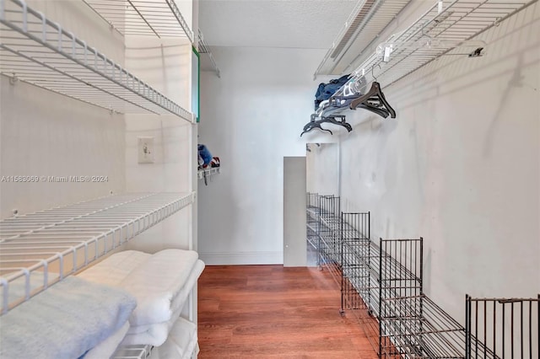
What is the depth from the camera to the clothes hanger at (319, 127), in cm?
273.0
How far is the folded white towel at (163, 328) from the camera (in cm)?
75.0
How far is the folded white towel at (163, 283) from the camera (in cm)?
85.9
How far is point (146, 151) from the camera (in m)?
1.24
